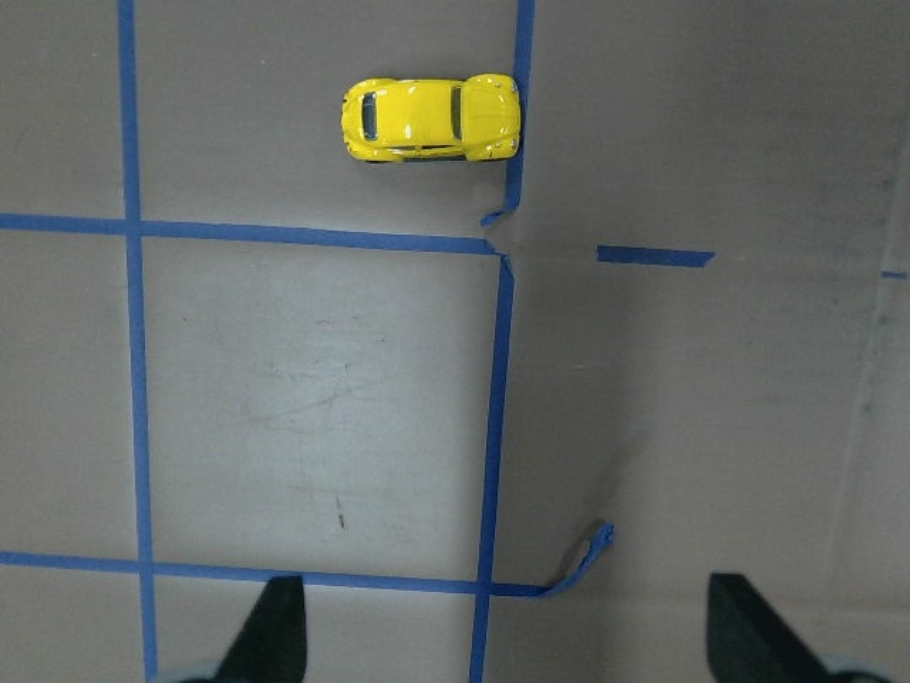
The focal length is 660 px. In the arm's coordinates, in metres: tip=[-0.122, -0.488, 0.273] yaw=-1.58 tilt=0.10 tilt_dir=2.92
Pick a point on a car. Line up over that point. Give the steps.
Car: pixel (418, 120)
Where the gripper would land: (485, 347)
Error right in the picture ≈ -0.038 m
Error up in the picture ≈ 0.140 m
Picture right, in the arm's axes = (cos(yaw), sin(yaw)) = (cos(-1.58), sin(-1.58)) = (-0.009, -1.000)
Picture up, in the arm's axes = (-sin(yaw), cos(yaw)) = (1.000, -0.009)
Move = error right × picture right + error up × picture up = -0.038 × (-0.009, -1.000) + 0.140 × (1.000, -0.009) = (0.140, 0.037) m
Target = tip + move = (-0.122, -0.488) + (0.140, 0.037) = (0.018, -0.451) m
Distance to move = √(0.140² + 0.037²) = 0.145 m
Lined up before moving (within 0.02 m)? 0.145 ≥ 0.02, so no
